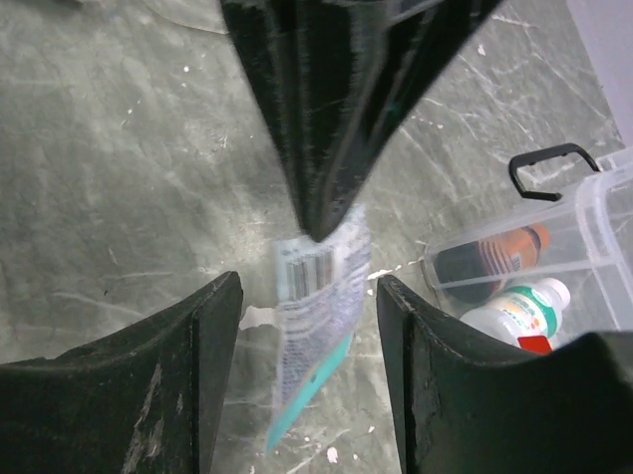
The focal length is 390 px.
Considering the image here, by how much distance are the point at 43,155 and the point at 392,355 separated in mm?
177

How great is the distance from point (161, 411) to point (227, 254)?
5.34 inches

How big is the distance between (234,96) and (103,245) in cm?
11.7

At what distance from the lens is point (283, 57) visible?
3.85 inches

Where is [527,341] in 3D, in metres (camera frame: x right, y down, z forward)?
(0.126, 0.062, 0.231)

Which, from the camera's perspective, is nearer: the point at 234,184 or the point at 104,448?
the point at 104,448

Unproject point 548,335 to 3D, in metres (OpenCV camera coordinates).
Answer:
(0.160, 0.068, 0.266)

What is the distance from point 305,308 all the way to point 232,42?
0.090 m

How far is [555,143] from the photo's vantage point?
43.1 centimetres

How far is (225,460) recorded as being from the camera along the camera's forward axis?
0.187 meters

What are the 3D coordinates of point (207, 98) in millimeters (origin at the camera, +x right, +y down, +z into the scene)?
(-64, -82, 230)

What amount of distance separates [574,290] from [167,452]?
329 mm

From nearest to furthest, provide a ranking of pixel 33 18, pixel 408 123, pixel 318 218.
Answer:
pixel 318 218 → pixel 33 18 → pixel 408 123

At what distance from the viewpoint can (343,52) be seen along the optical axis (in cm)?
8.5

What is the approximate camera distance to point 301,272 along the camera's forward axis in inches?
5.44

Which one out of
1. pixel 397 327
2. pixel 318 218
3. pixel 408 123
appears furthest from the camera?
pixel 408 123

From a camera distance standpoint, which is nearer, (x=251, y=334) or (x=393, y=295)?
(x=393, y=295)

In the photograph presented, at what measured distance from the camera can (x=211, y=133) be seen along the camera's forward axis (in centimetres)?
22.5

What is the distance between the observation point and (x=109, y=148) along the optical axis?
0.196 meters

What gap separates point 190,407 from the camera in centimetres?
9.7

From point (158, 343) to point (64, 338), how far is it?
4.44 inches

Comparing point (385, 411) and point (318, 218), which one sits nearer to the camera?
point (318, 218)

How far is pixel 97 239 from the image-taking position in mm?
183
